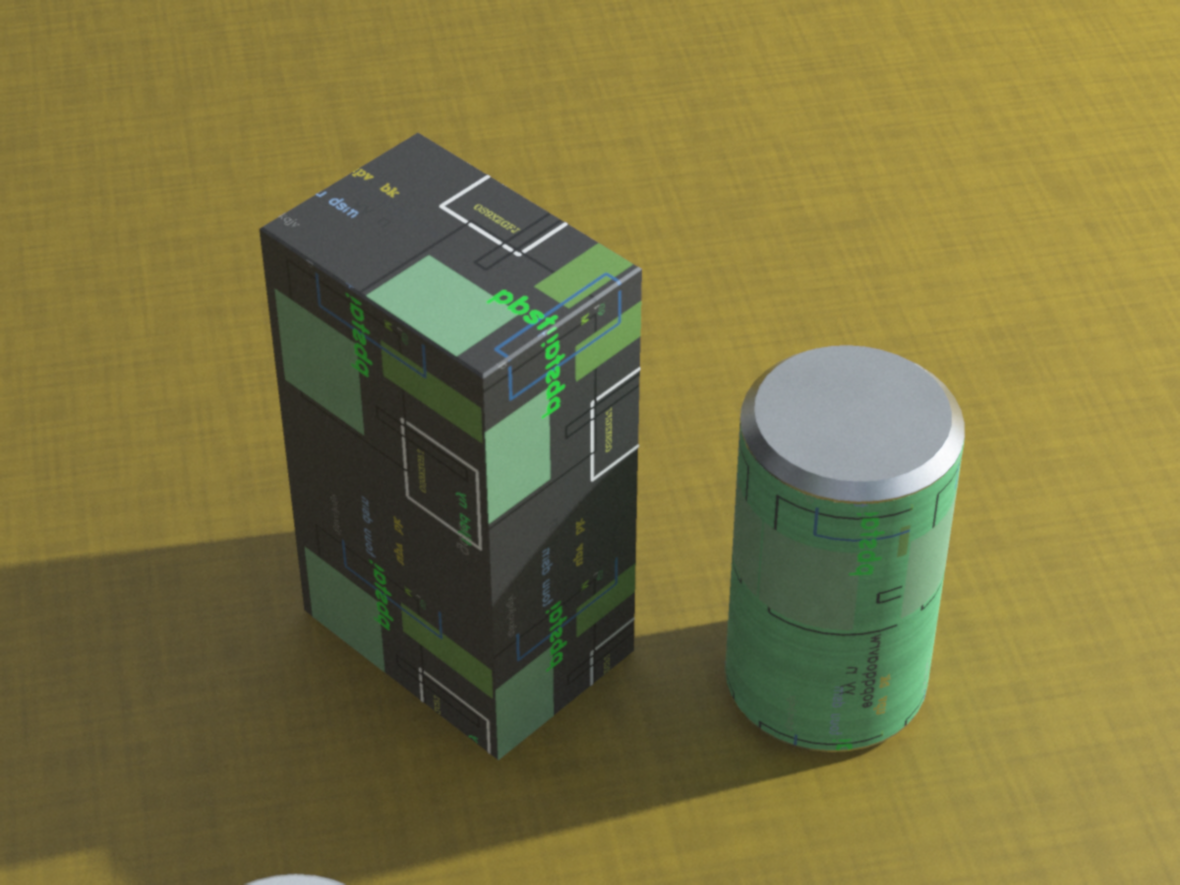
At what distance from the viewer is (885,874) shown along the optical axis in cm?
75.9

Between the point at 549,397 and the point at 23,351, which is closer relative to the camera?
the point at 549,397

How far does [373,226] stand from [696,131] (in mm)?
332

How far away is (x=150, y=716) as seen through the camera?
803mm

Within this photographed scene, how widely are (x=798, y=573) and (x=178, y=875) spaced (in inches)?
8.31

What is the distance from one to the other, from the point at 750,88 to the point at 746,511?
0.352 metres

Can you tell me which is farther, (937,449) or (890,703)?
(890,703)

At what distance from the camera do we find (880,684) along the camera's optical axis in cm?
76.9

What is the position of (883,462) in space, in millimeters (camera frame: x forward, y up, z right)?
(714, -6, 84)

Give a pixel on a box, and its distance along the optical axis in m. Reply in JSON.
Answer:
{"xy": [459, 435], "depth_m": 0.699}

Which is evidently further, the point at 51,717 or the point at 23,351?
the point at 23,351

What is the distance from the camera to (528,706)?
2.581 ft

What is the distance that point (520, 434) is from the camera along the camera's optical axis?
2.304 ft

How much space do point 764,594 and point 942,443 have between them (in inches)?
2.94

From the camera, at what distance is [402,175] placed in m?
0.736

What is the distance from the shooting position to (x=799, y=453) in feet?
2.351

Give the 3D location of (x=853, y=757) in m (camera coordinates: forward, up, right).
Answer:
(0.792, -0.101, 0.084)

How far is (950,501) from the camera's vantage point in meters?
0.734
